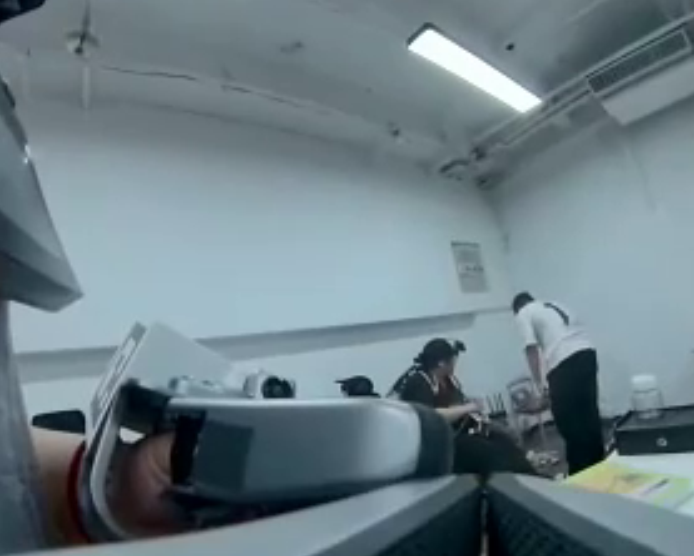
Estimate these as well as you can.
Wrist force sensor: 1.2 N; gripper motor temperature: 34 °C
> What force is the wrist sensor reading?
1.2 N
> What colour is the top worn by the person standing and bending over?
White
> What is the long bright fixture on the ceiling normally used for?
Lighting the room
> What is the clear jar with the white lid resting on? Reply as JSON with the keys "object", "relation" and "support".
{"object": "clear jar with white lid", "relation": "on", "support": "black box"}
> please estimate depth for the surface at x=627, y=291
2.86 meters
